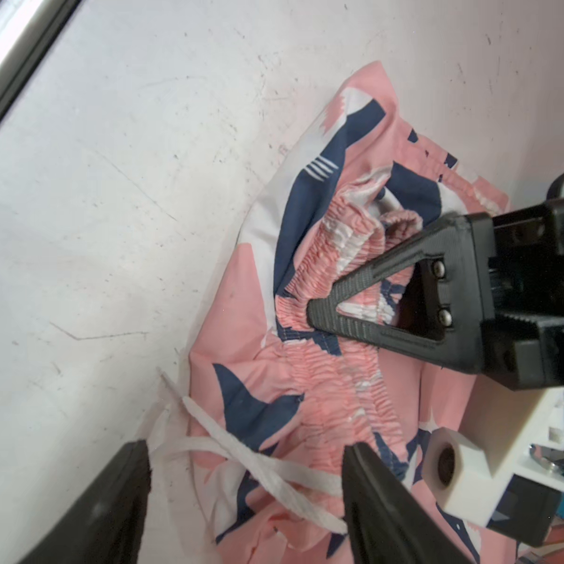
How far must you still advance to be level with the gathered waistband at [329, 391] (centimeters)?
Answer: 5.2 cm
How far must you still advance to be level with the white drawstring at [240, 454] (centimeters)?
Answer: 2.5 cm
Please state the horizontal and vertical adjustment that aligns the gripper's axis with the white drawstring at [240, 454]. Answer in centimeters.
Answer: Left: 0.7 cm, down: 3.1 cm
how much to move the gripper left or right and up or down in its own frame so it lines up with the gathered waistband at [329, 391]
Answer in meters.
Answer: Right: 0.035 m, down: 0.024 m
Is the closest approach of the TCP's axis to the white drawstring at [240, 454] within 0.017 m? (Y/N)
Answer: N
